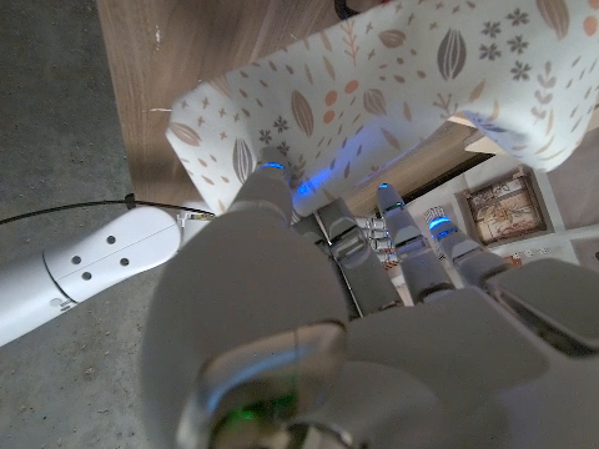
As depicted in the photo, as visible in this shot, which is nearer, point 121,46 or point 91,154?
point 121,46

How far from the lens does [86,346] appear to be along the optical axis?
2.125ft

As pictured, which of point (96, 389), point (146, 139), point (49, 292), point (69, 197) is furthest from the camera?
point (69, 197)

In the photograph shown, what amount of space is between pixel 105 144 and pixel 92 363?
498 mm

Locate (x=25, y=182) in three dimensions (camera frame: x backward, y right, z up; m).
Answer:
(-0.673, -0.612, 0.084)

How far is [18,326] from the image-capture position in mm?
283

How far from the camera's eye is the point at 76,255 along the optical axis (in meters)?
0.298

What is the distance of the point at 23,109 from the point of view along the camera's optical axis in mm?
704

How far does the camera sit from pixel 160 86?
0.272 m

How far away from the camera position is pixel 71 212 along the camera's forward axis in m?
0.698

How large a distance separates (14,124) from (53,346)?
1.542 ft

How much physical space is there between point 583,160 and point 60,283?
0.773 metres

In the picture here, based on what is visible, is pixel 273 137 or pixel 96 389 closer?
pixel 273 137

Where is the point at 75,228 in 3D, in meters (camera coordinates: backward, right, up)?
(-0.693, -0.525, -0.011)

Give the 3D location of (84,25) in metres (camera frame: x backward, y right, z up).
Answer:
(-0.814, -0.575, 0.491)

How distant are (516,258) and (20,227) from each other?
3.559 feet

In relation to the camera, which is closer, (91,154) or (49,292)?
(49,292)

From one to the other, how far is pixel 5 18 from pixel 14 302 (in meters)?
0.807

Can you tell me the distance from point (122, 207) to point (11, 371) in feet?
1.218

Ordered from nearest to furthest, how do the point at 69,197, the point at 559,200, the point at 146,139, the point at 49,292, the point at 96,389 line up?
the point at 49,292, the point at 146,139, the point at 559,200, the point at 96,389, the point at 69,197

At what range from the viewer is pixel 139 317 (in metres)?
0.705

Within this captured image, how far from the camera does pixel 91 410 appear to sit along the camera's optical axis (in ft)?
2.037

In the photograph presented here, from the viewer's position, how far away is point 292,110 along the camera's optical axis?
0.413ft
